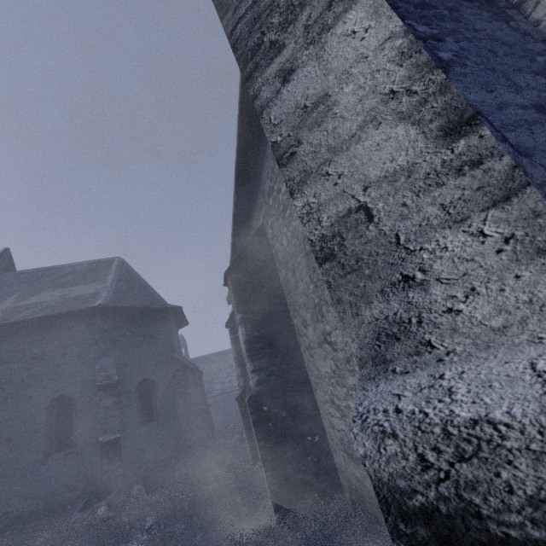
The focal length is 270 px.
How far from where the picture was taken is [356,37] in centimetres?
101

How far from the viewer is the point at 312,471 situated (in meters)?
4.70

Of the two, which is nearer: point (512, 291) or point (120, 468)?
point (512, 291)

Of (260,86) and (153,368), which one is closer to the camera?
(260,86)

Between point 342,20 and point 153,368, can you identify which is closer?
point 342,20

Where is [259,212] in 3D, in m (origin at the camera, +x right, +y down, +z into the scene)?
(-0.32, -1.47, 6.67)

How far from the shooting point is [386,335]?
824mm

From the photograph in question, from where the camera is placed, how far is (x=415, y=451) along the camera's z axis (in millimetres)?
591

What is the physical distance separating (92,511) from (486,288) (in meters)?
11.5

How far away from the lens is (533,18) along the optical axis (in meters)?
3.09

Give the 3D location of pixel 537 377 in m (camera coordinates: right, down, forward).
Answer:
(0.51, 0.20, 0.53)

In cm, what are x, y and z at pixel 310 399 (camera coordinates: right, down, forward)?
(72, 240, 516)

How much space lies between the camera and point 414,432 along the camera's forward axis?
0.60m

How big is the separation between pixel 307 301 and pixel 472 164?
13.2ft

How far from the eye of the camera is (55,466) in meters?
9.59

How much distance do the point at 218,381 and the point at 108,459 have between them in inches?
1178

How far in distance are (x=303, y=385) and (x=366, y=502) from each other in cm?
191

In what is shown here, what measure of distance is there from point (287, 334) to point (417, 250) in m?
4.96

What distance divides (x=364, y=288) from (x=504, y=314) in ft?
1.14

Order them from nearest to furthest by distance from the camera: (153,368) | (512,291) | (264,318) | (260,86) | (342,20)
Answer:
(512,291)
(342,20)
(260,86)
(264,318)
(153,368)

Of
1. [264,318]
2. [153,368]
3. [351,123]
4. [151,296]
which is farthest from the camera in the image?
[151,296]

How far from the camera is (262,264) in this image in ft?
19.9

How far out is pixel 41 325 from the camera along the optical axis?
1131cm
